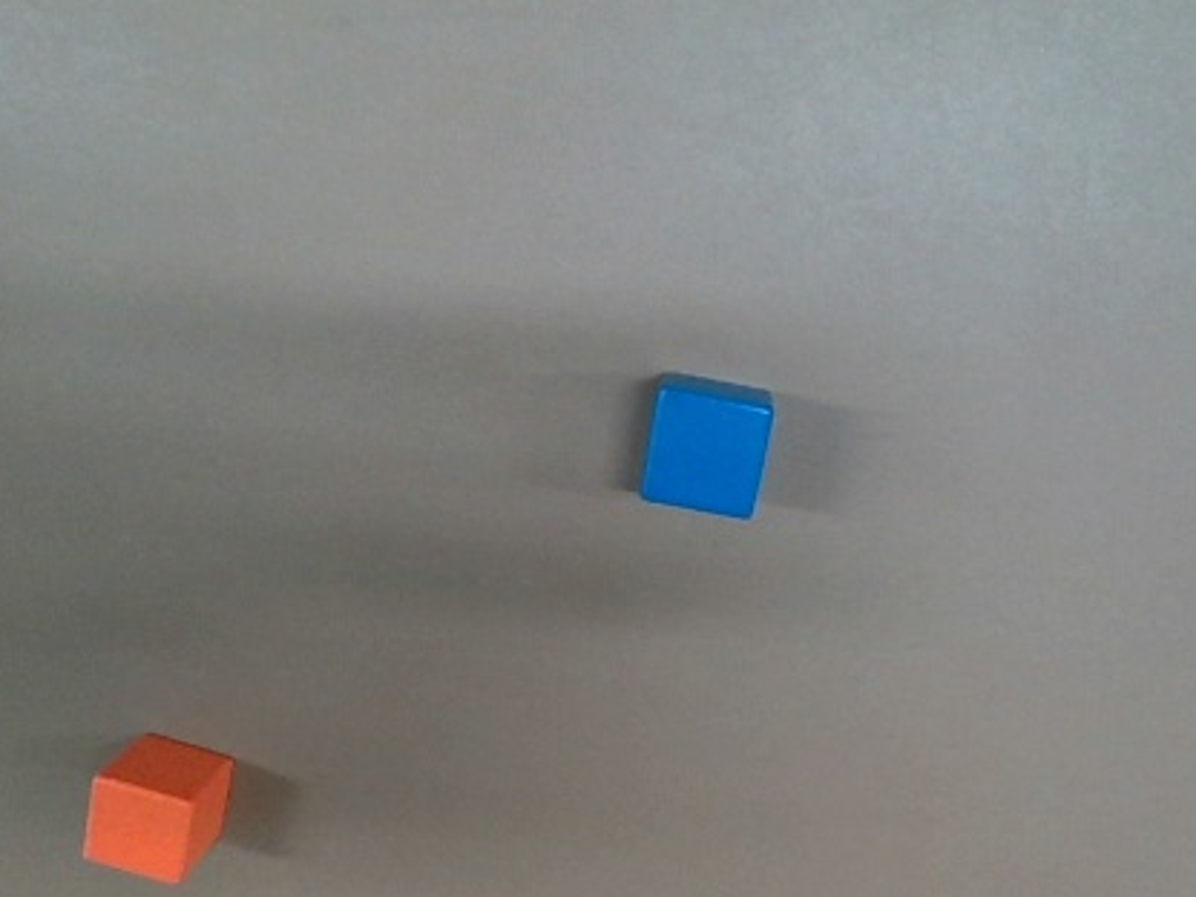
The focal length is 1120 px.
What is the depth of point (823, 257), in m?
0.489
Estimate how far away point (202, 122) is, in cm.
48.2
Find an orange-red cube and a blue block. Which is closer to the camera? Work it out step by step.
Orange-red cube: at (159, 806), depth ≈ 54.3 cm
Blue block: at (708, 447), depth ≈ 47.5 cm
Compare the depths: 47.5 < 54.3
Answer: blue block
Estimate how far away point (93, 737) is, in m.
0.589
